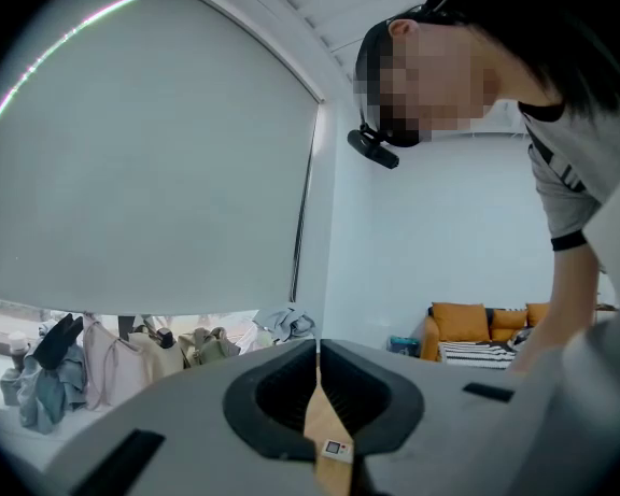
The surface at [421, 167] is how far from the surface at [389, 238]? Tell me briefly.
Looks like 1.03 m.
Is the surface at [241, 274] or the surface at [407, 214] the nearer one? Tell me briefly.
Looks like the surface at [241, 274].
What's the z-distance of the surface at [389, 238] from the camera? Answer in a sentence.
It's about 1.77 m away.
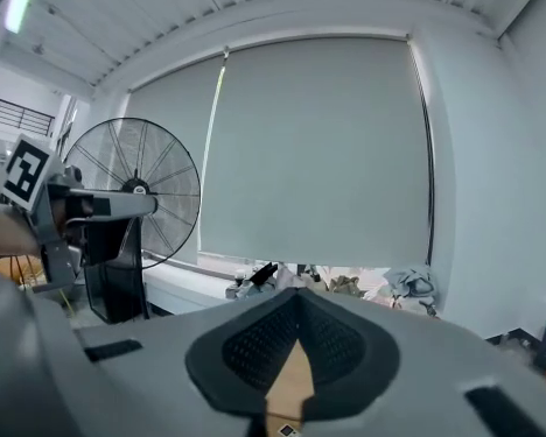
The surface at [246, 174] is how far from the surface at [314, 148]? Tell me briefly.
Looks like 0.54 m.
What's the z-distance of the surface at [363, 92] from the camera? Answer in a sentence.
It's about 1.01 m away.
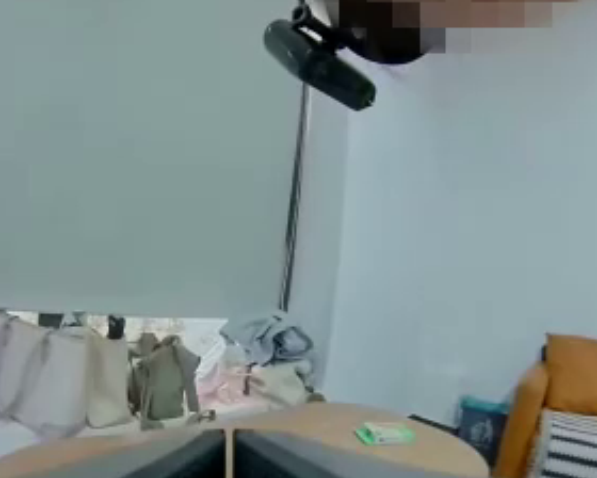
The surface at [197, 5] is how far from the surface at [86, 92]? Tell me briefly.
Looks like 0.62 m.
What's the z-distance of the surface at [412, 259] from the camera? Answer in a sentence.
It's about 1.76 m away.
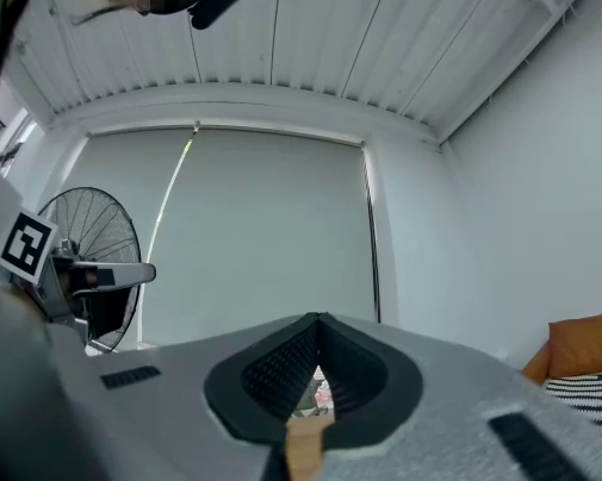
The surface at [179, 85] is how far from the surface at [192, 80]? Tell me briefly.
Looks like 0.17 m.
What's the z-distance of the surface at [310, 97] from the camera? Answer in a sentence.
It's about 1.43 m away.
